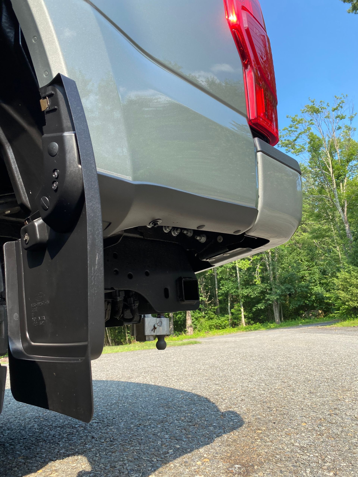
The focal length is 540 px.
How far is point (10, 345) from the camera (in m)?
1.011
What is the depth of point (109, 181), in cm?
97.4
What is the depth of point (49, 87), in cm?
93.5
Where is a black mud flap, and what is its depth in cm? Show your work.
Position in the image: (59, 270)
Endpoints: (51, 408), (68, 79)
Size in the image = sqrt((68 - 51)^2 + (408 - 79)^2) = 329 px
Physical size: about 56.0 cm
Distance from the camera = focal length * physical size / size in the image = 540 * 56.0 / 329 = 91.9 cm
